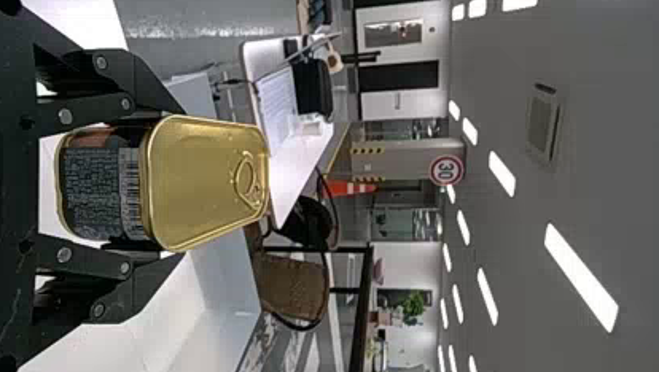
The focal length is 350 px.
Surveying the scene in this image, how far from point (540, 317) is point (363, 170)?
4676mm

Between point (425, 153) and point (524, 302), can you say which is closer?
point (524, 302)

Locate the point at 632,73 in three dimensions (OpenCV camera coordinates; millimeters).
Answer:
(2114, -784, 2384)

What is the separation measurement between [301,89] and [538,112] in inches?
137.22

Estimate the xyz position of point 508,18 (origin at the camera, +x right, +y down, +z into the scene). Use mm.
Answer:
(2396, -2252, 4567)

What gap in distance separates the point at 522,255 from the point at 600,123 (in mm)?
1987

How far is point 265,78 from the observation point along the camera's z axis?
40.63 inches

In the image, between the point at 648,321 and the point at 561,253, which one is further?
the point at 561,253

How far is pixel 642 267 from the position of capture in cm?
230.2

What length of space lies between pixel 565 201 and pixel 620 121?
95.7 cm

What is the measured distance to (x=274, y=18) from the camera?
131.62 inches

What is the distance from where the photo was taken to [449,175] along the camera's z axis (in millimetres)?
5066

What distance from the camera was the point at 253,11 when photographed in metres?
2.903

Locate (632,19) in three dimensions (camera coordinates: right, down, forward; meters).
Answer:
(2.118, -1.165, 2.393)

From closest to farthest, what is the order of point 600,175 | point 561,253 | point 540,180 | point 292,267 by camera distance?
point 292,267, point 600,175, point 561,253, point 540,180

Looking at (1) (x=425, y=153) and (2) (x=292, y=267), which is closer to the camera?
(2) (x=292, y=267)

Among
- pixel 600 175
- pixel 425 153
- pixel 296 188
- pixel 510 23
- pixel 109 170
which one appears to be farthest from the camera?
pixel 425 153

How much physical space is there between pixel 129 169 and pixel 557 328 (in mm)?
4215

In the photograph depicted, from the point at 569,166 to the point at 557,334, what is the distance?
1656mm

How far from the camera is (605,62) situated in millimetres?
2671

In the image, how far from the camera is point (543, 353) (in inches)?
142.77

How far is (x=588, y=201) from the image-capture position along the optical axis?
2889 mm

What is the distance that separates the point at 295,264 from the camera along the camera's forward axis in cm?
172.7
